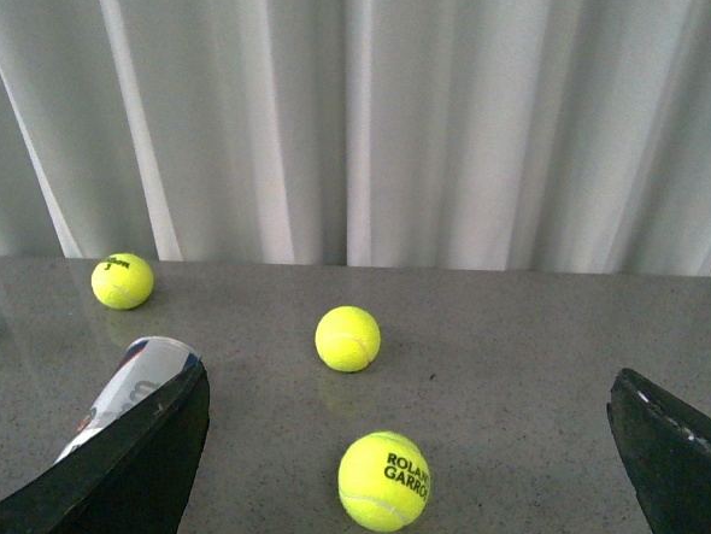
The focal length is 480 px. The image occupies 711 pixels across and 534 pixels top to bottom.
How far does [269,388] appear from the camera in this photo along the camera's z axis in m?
0.49

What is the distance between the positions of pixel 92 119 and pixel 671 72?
723 millimetres

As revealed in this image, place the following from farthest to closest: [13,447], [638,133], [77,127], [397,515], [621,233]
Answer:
[621,233] > [77,127] > [638,133] > [13,447] > [397,515]

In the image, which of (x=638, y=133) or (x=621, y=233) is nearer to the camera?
(x=638, y=133)

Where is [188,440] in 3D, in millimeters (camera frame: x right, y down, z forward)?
(-31, 33, 90)

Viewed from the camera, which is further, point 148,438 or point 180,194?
point 180,194

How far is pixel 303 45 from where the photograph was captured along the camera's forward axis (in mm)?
570

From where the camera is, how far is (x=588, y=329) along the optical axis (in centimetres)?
58.2

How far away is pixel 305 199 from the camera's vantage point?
0.67 metres

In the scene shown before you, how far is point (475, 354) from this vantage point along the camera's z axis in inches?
21.18

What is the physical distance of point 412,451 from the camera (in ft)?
1.13

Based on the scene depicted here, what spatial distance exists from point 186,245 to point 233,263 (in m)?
0.07

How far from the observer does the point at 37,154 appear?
61.7 cm

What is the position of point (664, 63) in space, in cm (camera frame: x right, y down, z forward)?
(35.5, -23.4, 54.3)

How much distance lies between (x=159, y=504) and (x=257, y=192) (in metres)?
0.62

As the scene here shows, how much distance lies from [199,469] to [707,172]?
70.9 centimetres

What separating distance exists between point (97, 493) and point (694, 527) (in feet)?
0.30

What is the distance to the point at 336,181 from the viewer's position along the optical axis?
0.68m

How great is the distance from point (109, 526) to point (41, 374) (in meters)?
0.54

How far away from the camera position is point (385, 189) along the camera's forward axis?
65.0 cm

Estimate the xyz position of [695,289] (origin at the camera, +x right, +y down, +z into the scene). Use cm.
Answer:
(48.0, 3.2, 66.3)

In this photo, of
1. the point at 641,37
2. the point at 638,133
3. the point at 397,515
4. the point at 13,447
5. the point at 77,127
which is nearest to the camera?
the point at 397,515
